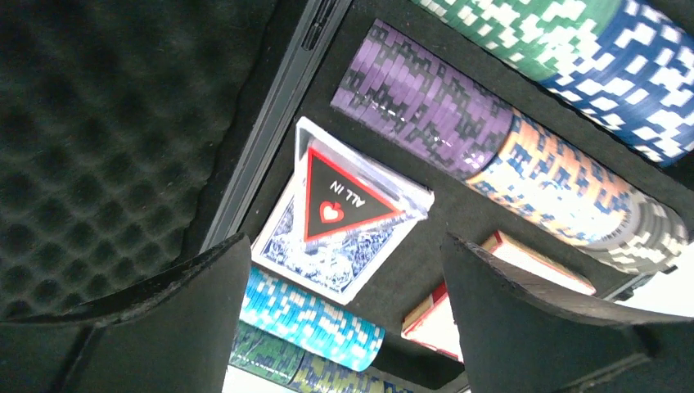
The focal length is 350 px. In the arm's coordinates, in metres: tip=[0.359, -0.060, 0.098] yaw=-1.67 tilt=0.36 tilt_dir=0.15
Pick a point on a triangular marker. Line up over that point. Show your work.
Triangular marker: pixel (345, 205)
Where the gripper would land: (350, 209)
Gap right in the picture ≈ -0.002 m
Gap up in the picture ≈ 0.003 m
Picture right, in the arm's axes = (cos(yaw), sin(yaw)) = (cos(-1.67), sin(-1.67)) = (-0.099, -0.995)
Picture up, in the arm's axes = (-sin(yaw), cos(yaw)) = (0.995, -0.099)
Move = gap right × picture right + gap up × picture up = -0.002 × (-0.099, -0.995) + 0.003 × (0.995, -0.099) = (0.003, 0.002) m
Goal = tip + move = (0.359, -0.060) + (0.003, 0.002) = (0.362, -0.058) m
Length of the move = √(0.003² + 0.002²) = 0.004 m
Lined up before the move (within 0.02 m)? 0.004 < 0.02, so yes
